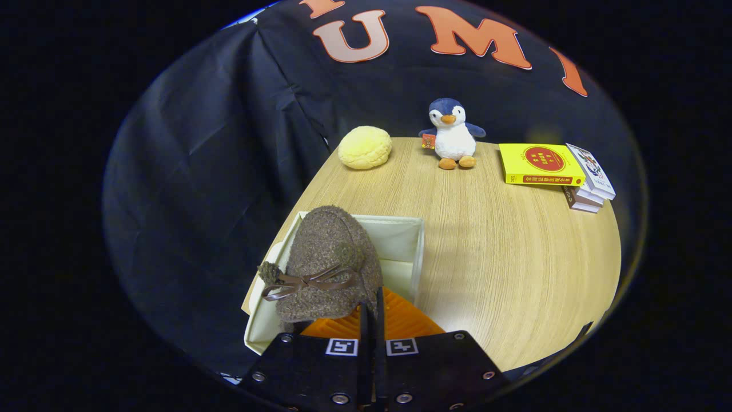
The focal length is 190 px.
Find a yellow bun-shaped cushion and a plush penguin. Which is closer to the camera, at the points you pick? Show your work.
Yellow bun-shaped cushion: at (365, 147), depth ~ 50.4 cm
Plush penguin: at (453, 134), depth ~ 43.9 cm
Compare the depths: 43.9 < 50.4
Closer: plush penguin
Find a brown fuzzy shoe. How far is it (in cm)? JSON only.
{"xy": [329, 266], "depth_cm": 13.3}
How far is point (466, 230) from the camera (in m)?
0.368
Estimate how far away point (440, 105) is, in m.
0.389
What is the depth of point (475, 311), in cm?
25.7
